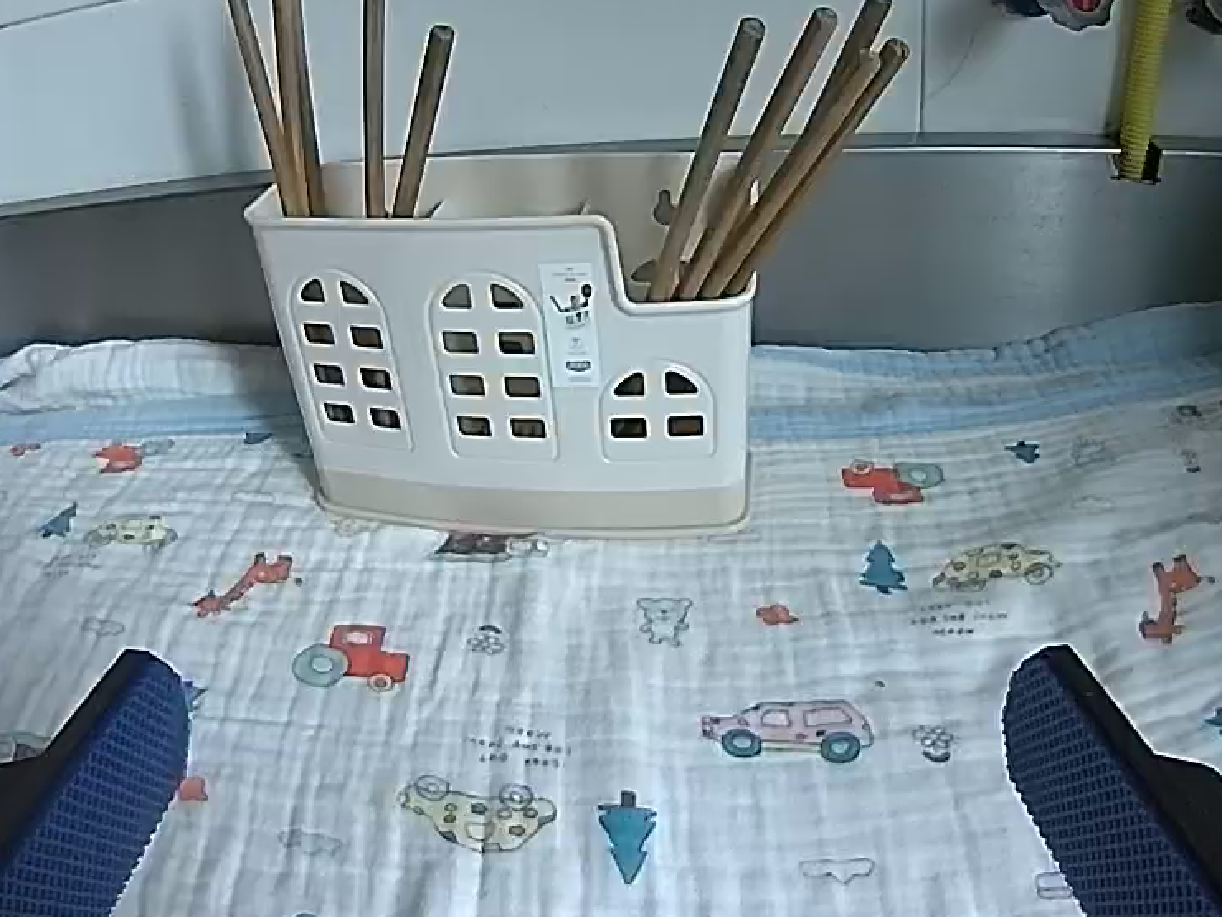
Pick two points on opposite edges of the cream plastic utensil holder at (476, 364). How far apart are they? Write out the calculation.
Actual size ~ 18.7 cm
Opposite edges: (283, 344), (750, 344)
Apparent size = 750 - 283 = 467 px
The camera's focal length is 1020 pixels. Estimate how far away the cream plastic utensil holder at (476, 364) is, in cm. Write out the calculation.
Distance = focal length * actual size / apparent size = 1020 * 18.7 / 467 = 40.8 cm
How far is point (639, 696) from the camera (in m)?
0.34
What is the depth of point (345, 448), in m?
0.43
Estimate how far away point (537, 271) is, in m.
0.36
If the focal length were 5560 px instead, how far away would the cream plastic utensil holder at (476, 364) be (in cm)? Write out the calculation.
Distance = focal length * actual size / apparent size = 5560 * 18.7 / 467 = 222.6 cm
